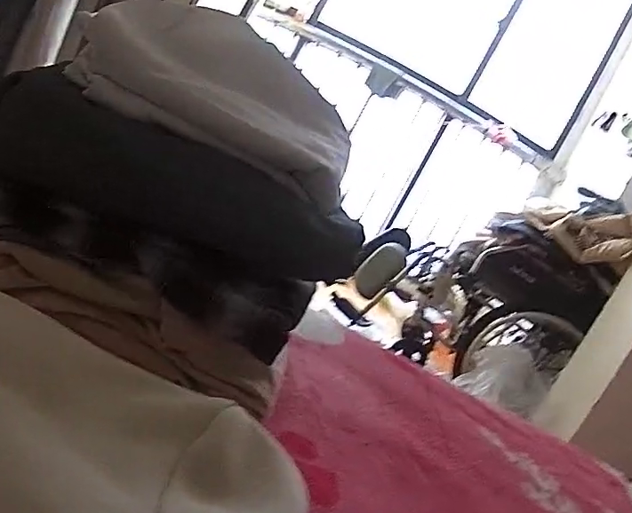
<question>Report the depth difference of point (557, 462) with respect to point (410, 420). [mm]</question>
<answer>100</answer>
<question>Report the depth difference of point (534, 349) with respect to point (249, 289). [mm]</question>
<answer>1630</answer>
<question>Report the depth difference of point (511, 12) with respect to point (179, 102). [mm]</question>
<answer>2692</answer>
